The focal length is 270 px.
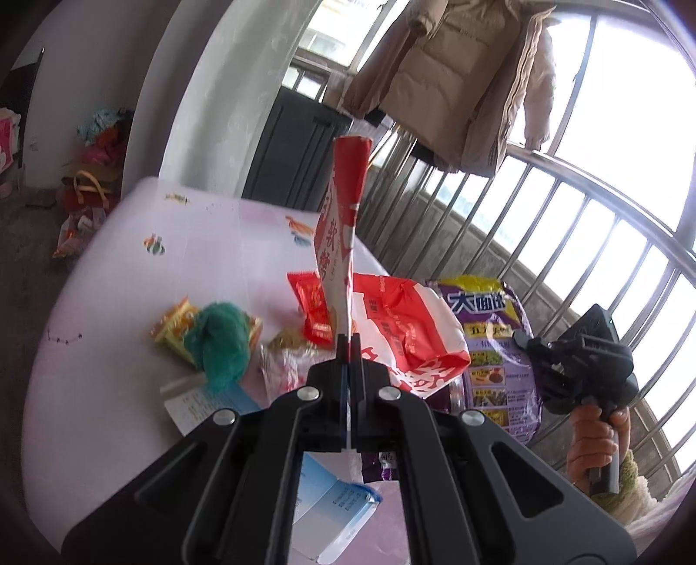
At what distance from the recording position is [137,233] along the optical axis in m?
0.33

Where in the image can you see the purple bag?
(492, 348)

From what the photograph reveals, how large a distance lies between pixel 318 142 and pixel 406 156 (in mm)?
949

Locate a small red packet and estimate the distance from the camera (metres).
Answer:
[311,313], 0.328 metres

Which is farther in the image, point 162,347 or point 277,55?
point 277,55

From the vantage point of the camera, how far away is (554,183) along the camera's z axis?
80.8 centimetres

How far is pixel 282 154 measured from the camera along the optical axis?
0.92 meters

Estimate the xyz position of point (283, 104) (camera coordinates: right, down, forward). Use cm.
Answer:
(-23.8, -62.5, 79.9)

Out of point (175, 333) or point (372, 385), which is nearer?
point (372, 385)

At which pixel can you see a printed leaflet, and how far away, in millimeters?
(209, 400), 179 millimeters

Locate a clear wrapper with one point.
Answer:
(287, 370)

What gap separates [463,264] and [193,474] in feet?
4.44

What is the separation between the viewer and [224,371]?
7.02 inches

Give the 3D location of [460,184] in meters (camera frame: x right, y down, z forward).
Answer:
(0.577, -0.491, 1.266)

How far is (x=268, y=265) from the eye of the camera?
43.0cm

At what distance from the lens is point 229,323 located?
0.19 metres

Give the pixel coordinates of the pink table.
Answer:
[109,348]

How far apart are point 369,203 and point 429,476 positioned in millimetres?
1998

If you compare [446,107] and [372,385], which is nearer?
[372,385]

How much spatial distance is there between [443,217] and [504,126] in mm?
732

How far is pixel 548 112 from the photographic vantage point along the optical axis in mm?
674

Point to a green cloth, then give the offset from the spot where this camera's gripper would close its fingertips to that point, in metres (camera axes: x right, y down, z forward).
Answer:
(220,343), offset (-0.097, 0.014, 0.051)

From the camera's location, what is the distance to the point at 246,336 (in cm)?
20.9
